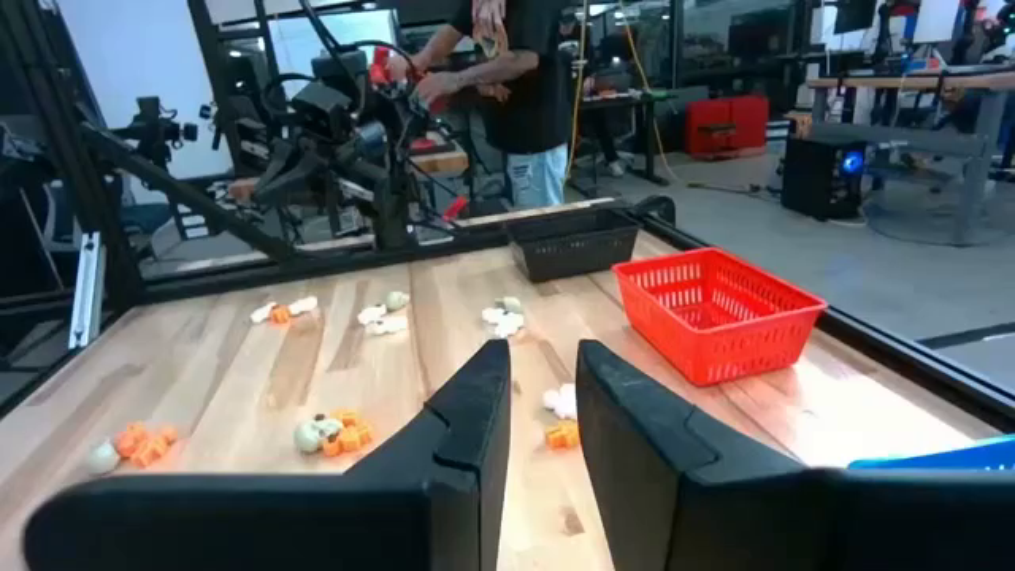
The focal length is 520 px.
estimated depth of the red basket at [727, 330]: 14.3 inches.
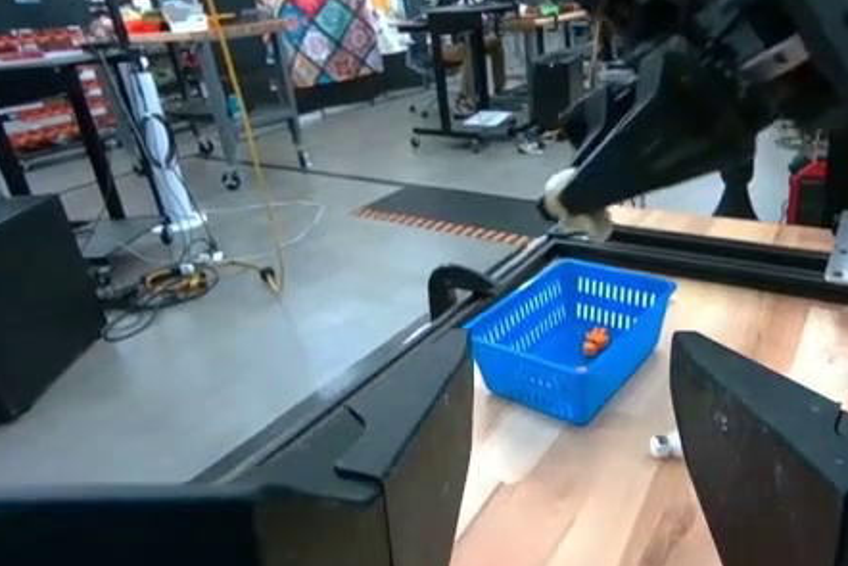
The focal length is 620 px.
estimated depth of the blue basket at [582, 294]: 22.4 inches.
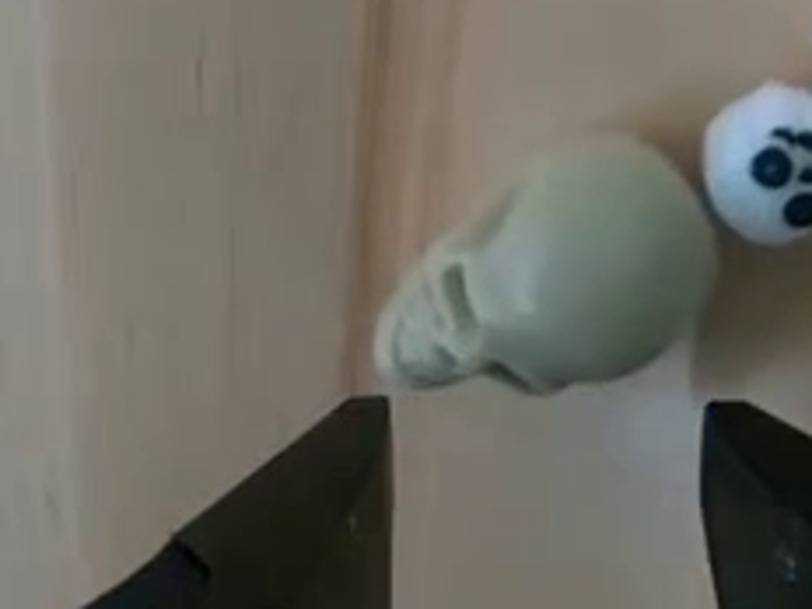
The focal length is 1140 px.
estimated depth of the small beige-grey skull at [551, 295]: 3.8 inches.
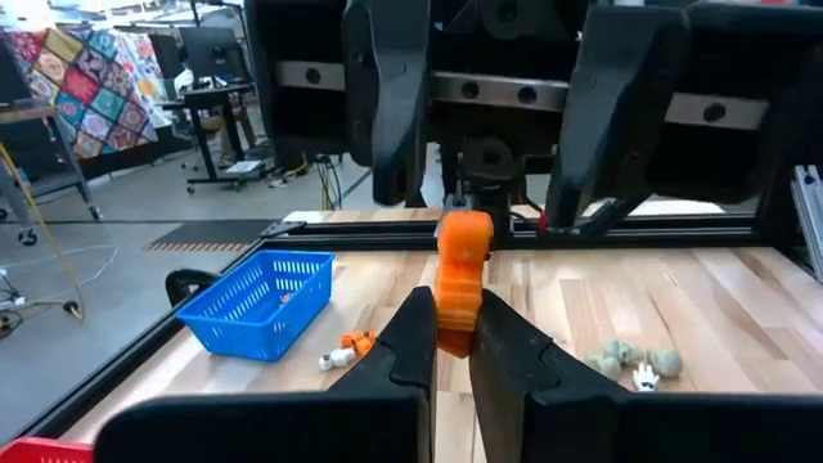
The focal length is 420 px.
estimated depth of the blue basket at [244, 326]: 15.7 inches.
